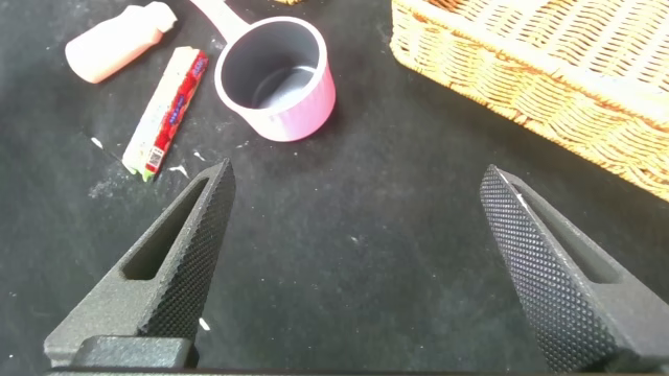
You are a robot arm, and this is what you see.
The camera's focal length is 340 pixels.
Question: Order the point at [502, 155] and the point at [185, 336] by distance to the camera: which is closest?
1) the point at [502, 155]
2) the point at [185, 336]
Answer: 2

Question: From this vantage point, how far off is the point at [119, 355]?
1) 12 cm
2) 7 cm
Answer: 2

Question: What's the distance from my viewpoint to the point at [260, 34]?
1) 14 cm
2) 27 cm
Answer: 2

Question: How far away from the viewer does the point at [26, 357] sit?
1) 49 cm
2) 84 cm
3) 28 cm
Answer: 3

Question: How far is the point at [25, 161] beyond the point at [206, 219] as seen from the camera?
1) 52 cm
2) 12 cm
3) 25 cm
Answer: 3

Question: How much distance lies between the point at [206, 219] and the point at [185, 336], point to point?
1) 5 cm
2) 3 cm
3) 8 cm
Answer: 2

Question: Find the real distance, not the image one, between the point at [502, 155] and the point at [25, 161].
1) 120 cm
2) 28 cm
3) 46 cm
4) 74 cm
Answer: 3

